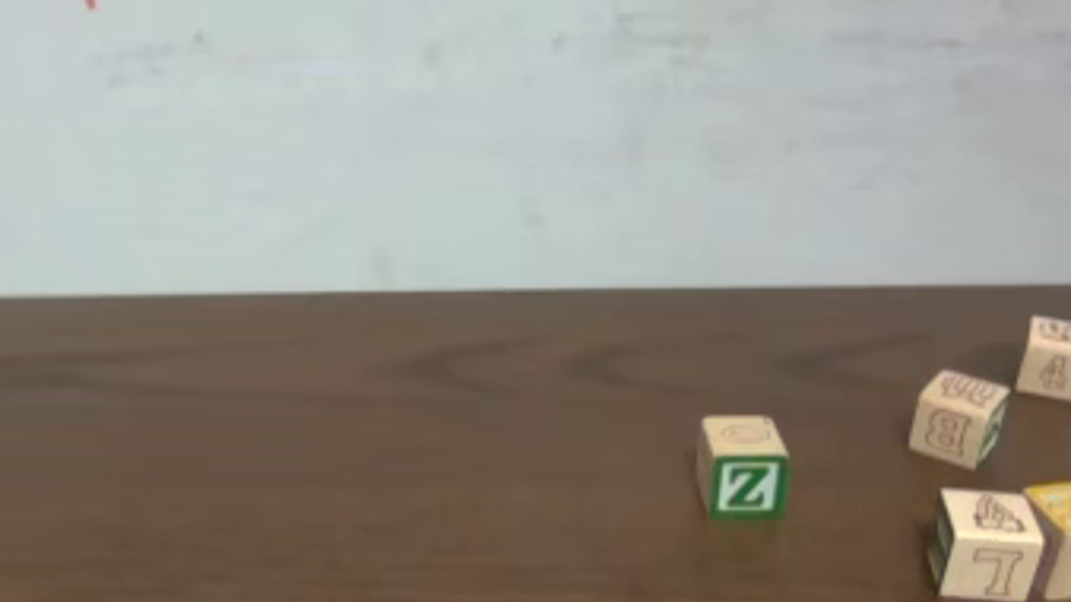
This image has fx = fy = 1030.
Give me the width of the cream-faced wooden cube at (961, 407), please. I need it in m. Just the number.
0.034

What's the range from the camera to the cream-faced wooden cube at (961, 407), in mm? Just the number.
433

